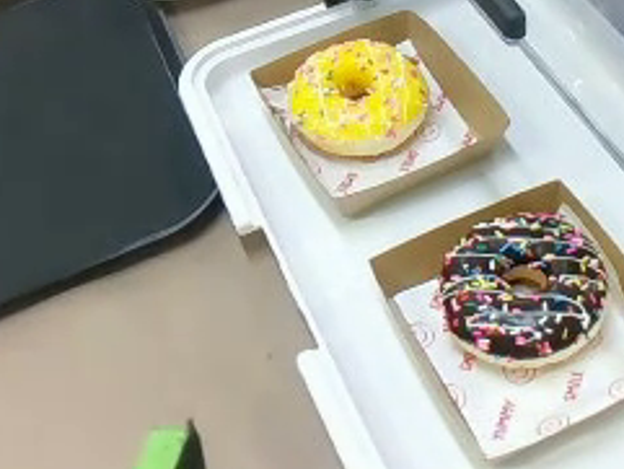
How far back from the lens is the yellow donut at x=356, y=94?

Somewhere near 64.2 cm.

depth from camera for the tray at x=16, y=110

The depth is 73.5 cm.

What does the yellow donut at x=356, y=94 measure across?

Roughly 9.1 cm.

